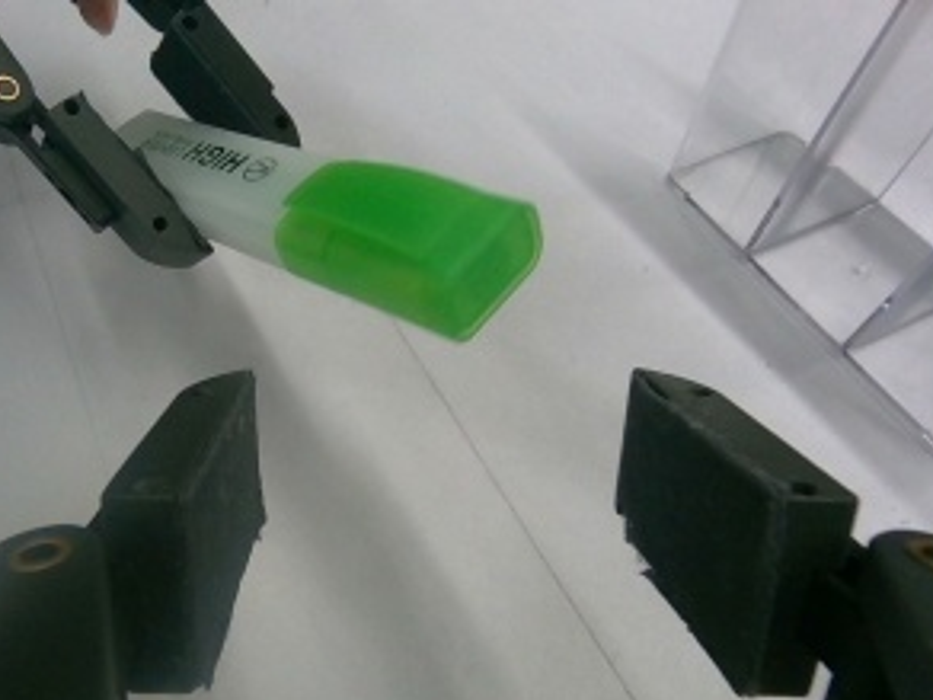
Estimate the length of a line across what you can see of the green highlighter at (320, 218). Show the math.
Real span ≈ 2.2 cm
Opposite edges: (303, 276), (338, 160)
Span in pixels = sqrt((338 - 303)^2 + (276 - 160)^2) = 121 px
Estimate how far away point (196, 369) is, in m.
0.205
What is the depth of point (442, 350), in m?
0.206
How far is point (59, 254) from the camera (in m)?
0.230
